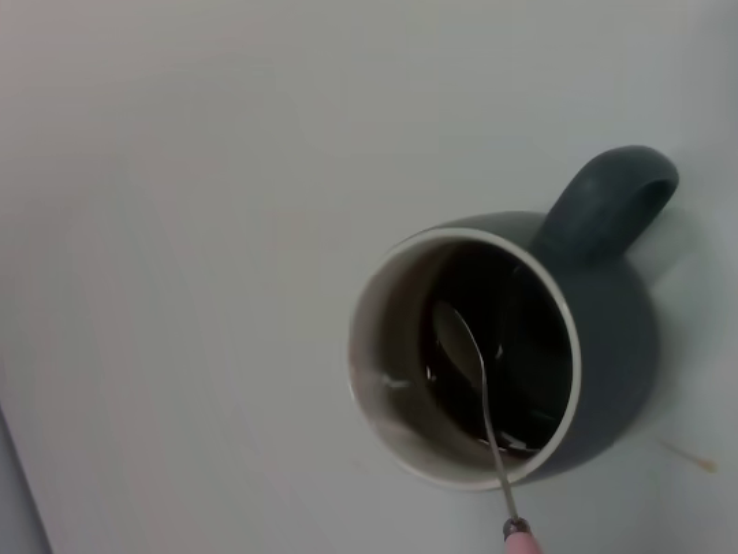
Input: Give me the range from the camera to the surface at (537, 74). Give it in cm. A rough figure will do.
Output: ~33 centimeters
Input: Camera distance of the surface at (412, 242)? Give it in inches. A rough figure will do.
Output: ~10 inches
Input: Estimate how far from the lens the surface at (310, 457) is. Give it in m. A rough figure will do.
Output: ~0.39 meters
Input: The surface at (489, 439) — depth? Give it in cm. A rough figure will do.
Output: ~31 centimeters
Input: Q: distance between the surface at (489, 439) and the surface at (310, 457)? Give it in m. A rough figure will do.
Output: ~0.11 meters
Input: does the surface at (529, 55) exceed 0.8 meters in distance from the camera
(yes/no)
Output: no
